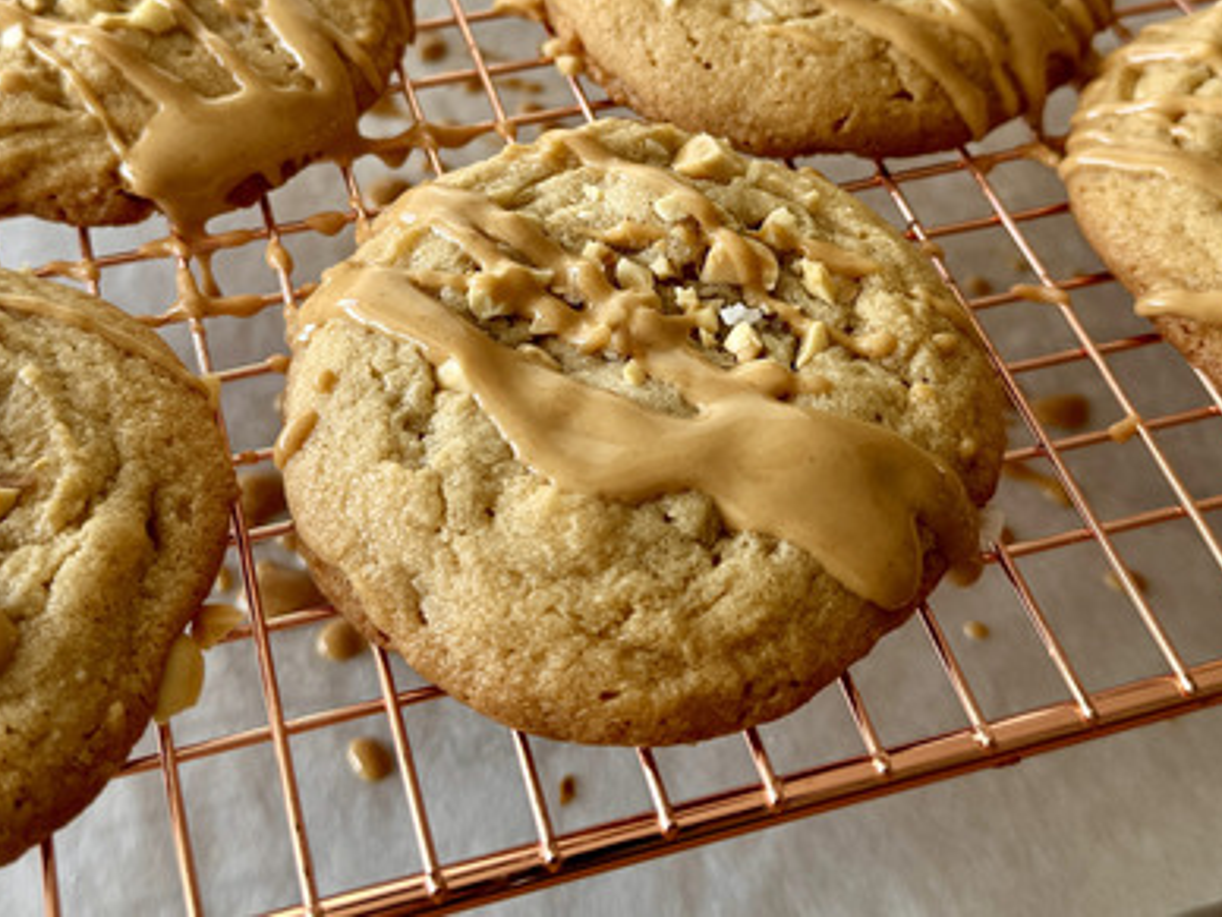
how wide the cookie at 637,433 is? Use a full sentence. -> In reality, the cookie at 637,433 is 83 mm wide.
